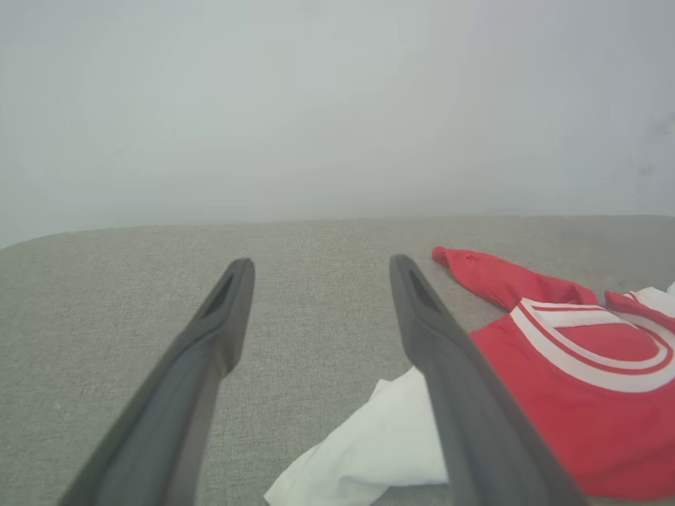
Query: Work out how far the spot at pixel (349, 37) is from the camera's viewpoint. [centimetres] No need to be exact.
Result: About 52 cm.
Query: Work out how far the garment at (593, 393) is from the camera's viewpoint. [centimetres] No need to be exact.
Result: About 21 cm.
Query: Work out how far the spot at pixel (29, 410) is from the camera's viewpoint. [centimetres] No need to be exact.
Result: About 22 cm.
